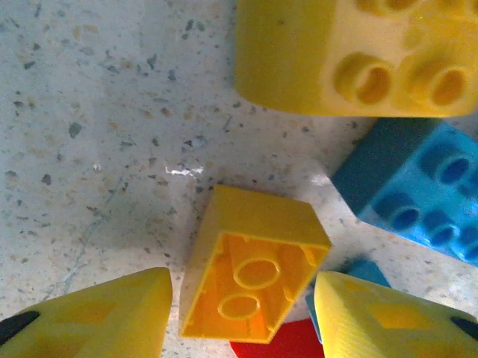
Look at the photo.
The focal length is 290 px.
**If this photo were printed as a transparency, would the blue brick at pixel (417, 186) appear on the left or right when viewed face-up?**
right

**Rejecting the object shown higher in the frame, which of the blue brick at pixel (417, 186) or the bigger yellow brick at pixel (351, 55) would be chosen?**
the blue brick

